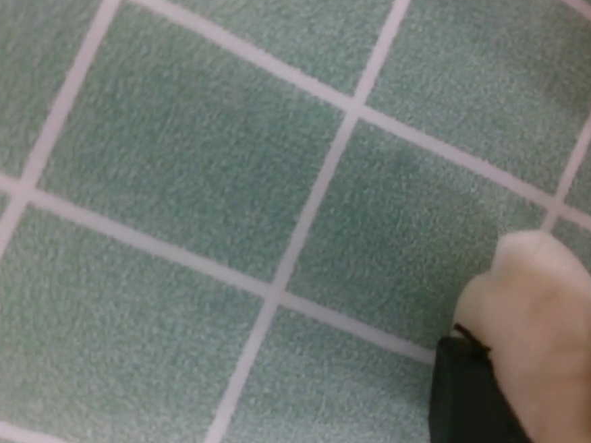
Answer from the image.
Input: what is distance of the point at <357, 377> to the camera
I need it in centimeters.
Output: ~12.0 centimeters
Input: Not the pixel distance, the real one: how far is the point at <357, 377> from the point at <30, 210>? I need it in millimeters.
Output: ~68 millimeters
